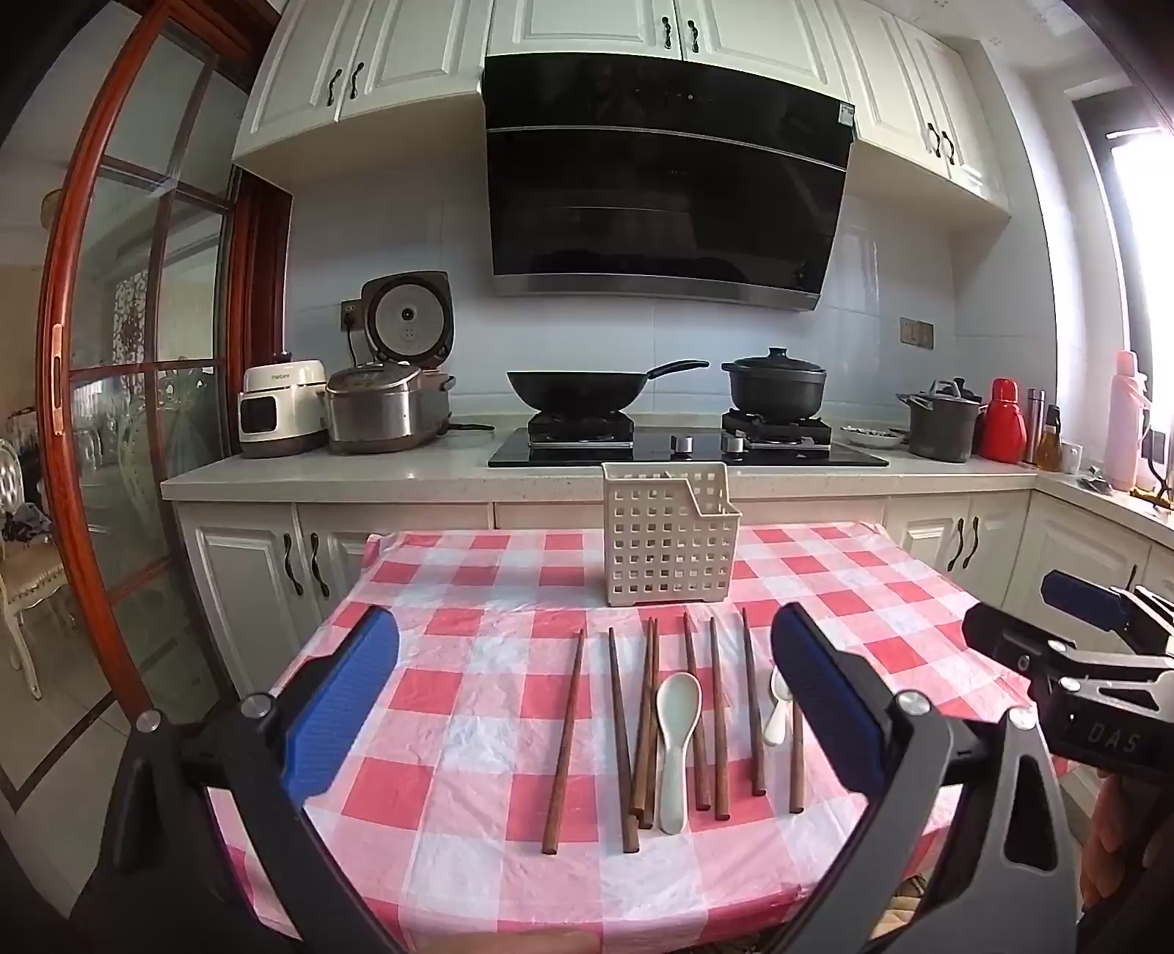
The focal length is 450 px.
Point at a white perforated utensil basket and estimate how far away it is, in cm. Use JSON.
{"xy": [668, 534], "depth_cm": 46.9}
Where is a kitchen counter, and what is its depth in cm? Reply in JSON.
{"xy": [412, 470], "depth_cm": 74.2}
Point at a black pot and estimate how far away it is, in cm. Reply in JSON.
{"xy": [775, 382], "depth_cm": 88.6}
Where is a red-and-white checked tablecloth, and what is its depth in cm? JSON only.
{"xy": [456, 800], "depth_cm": 23.3}
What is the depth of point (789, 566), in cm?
57.3
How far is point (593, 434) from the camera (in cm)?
91.6
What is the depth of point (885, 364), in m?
1.253
